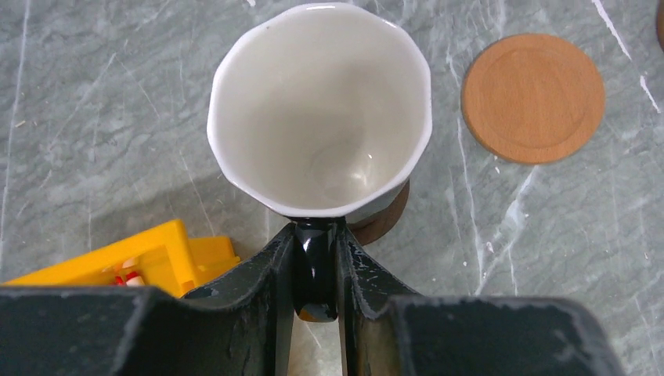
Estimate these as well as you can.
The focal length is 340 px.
Along the approach vector, what's the offset from the TCP to the dark brown cup at (319, 110)? Answer in a sentence.
Answer:
In the pointing direction, the distance still to close between the jaws and the dark brown cup at (319, 110) is 0.058 m.
How far should you strafe to line up with the dark brown coaster at (387, 220)? Answer in a sentence.
Answer:
Compared with the fingertips, the dark brown coaster at (387, 220) sits off to the side by 0.043 m to the right.
Tell me the distance from the viewpoint to the dark brown coaster at (387, 220). Answer in a sentence.
Answer:
The dark brown coaster at (387, 220) has a depth from the camera of 0.227 m.
